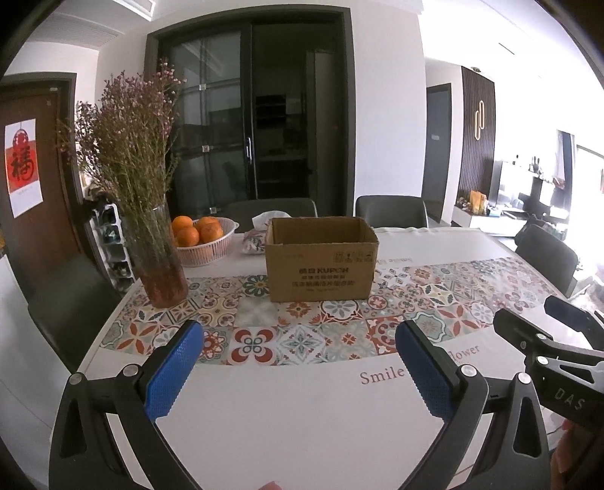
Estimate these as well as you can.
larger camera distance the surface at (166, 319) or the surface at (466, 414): The surface at (166, 319)
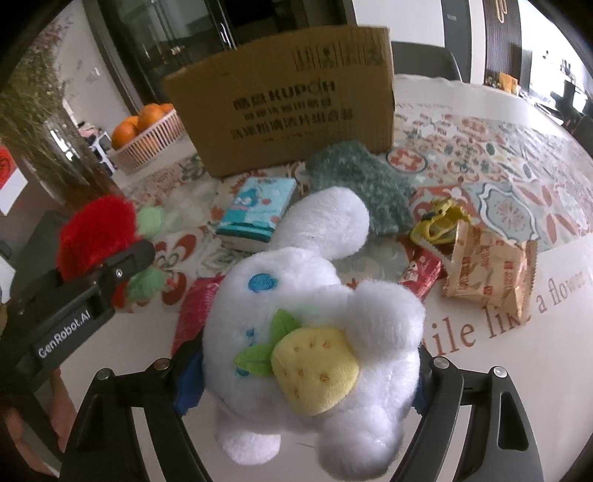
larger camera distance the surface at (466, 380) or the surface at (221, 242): The surface at (221, 242)
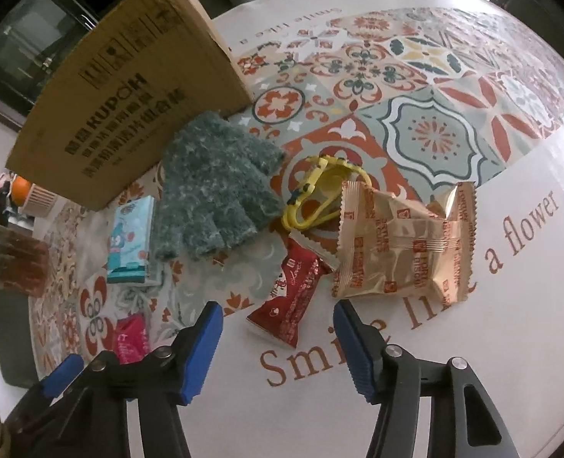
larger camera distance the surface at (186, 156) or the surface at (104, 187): The surface at (104, 187)
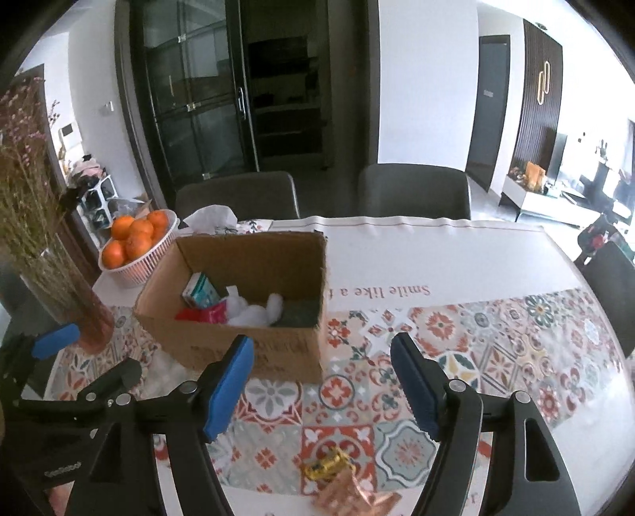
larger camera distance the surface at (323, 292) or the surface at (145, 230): The surface at (145, 230)
